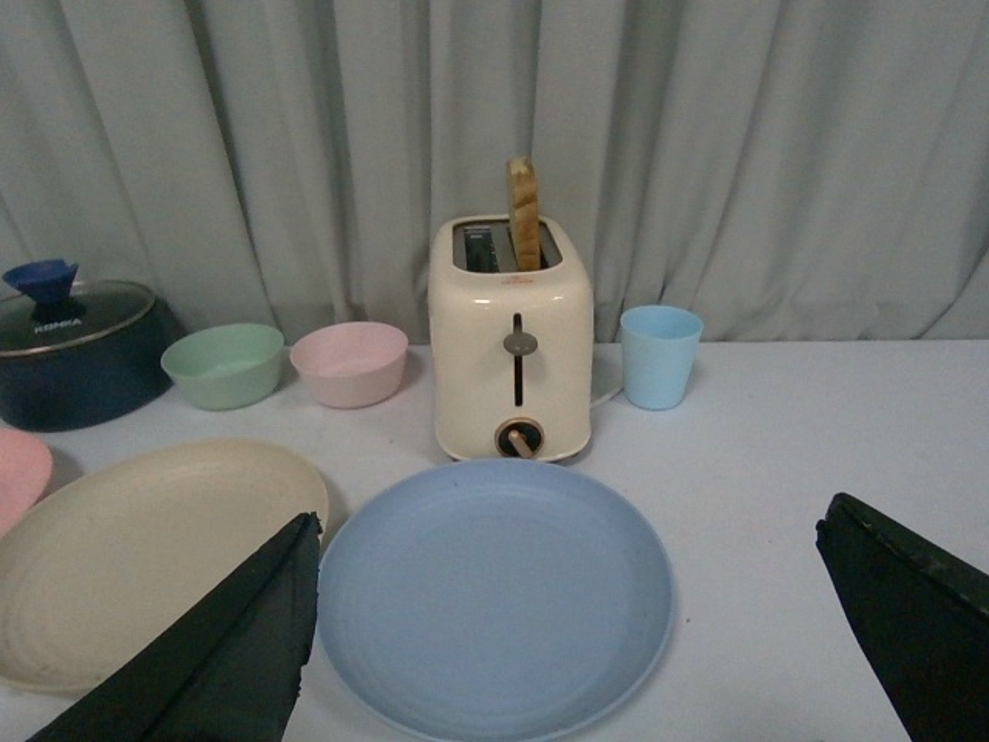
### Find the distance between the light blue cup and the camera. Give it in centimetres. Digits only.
56.1

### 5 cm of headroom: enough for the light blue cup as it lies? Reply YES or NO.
NO

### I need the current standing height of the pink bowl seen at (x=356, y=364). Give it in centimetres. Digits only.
4.6

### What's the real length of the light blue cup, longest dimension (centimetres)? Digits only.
10.4

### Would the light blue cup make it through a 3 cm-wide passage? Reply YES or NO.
NO

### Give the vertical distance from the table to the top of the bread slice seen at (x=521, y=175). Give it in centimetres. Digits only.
23.1

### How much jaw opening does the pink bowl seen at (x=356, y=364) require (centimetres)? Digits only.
11.1

